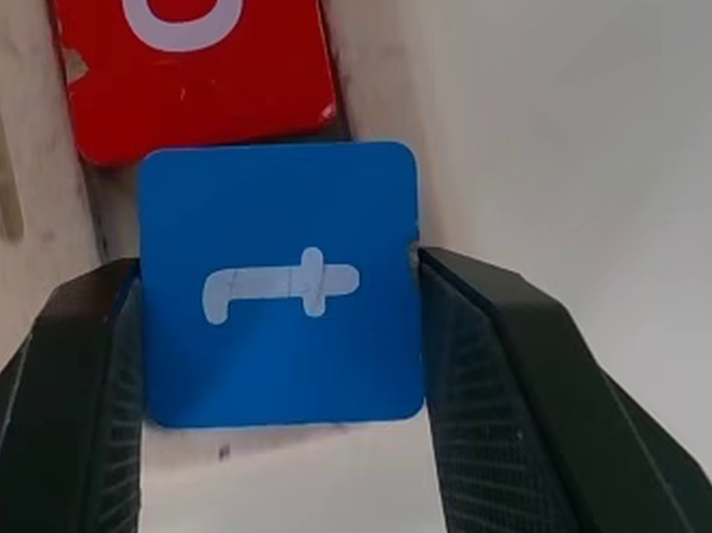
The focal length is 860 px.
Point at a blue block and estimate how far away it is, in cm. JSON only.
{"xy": [276, 246], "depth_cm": 9.5}
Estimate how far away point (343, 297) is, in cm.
9.4
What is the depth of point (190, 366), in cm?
9.5
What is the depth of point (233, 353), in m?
0.094
